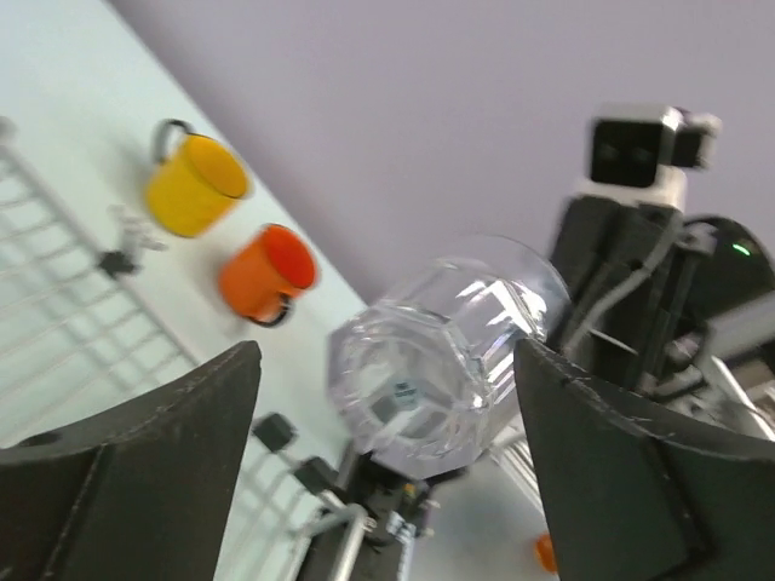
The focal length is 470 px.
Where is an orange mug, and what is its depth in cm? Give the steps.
Location: (259, 283)
Opposite edges: (235, 311), (303, 243)
Size in the image = √((303 − 235)² + (311 − 243)²) = 96 px
Actual size ≈ 11.3 cm
Depth = focal length × actual size ÷ size in the image = 470 × 11.3 ÷ 96 = 55.3 cm
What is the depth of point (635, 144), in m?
0.267
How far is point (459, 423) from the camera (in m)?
0.170
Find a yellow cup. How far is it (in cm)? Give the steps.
Location: (200, 182)
Opposite edges: (147, 208), (221, 145)
Size in the image = √((221 − 147)² + (208 − 145)²) = 97 px
Actual size ≈ 11.0 cm
Depth = focal length × actual size ÷ size in the image = 470 × 11.0 ÷ 97 = 53.3 cm
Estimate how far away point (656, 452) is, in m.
0.069
